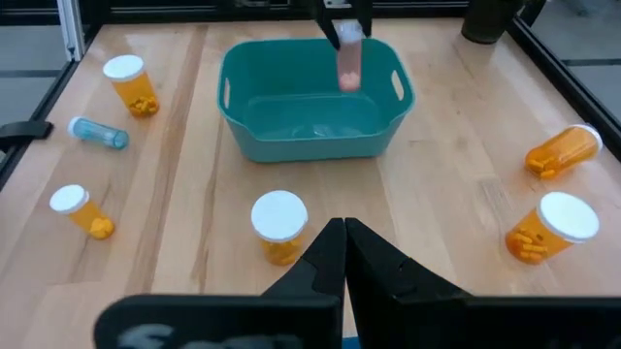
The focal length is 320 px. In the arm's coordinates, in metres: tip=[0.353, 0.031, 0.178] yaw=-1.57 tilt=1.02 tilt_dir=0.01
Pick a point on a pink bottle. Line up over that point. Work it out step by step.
Pink bottle: at (350, 30)
Spot straight below the gripper: (326, 340)
Gap right in the image ≈ 0.022 m
Gap up in the image ≈ 0.218 m
Image right, in the arm's axes = (cos(yaw), sin(yaw)) = (cos(-1.57), sin(-1.57)) = (0.001, -1.000)
Image up, in the arm's axes = (-sin(yaw), cos(yaw)) = (1.000, 0.001)
Move = gap right × image right + gap up × image up = 0.022 × (0.001, -1.000) + 0.218 × (1.000, 0.001) = (0.218, -0.022) m
Target = tip + move = (0.353, 0.031) + (0.218, -0.022) = (0.571, 0.009) m
Distance to move = √(0.218² + (-0.022)²) = 0.219 m
Lined up already (within 0.02 m)? 0.219 ≥ 0.02, so no
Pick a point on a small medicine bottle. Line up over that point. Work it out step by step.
Small medicine bottle: at (278, 216)
Spot straight below the gripper: (326, 340)
Gap right in the image ≈ -0.038 m
Gap up in the image ≈ 0.078 m
Image right, in the arm's axes = (cos(yaw), sin(yaw)) = (cos(-1.57), sin(-1.57)) = (0.001, -1.000)
Image up, in the arm's axes = (-sin(yaw), cos(yaw)) = (1.000, 0.001)
Move = gap right × image right + gap up × image up = -0.038 × (0.001, -1.000) + 0.078 × (1.000, 0.001) = (0.078, 0.038) m
Target = tip + move = (0.353, 0.031) + (0.078, 0.038) = (0.431, 0.069) m
Distance to move = √(0.078² + 0.038²) = 0.087 m
Lined up already (within 0.02 m)? 0.087 ≥ 0.02, so no
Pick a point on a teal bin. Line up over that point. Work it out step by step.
Teal bin: at (296, 120)
Spot straight below the gripper: (326, 340)
Gap right in the image ≈ -0.033 m
Gap up in the image ≈ 0.258 m
Image right, in the arm's axes = (cos(yaw), sin(yaw)) = (cos(-1.57), sin(-1.57)) = (0.001, -1.000)
Image up, in the arm's axes = (-sin(yaw), cos(yaw)) = (1.000, 0.001)
Move = gap right × image right + gap up × image up = -0.033 × (0.001, -1.000) + 0.258 × (1.000, 0.001) = (0.258, 0.033) m
Target = tip + move = (0.353, 0.031) + (0.258, 0.033) = (0.611, 0.064) m
Distance to move = √(0.258² + 0.033²) = 0.260 m
Lined up already (within 0.02 m)? 0.260 ≥ 0.02, so no
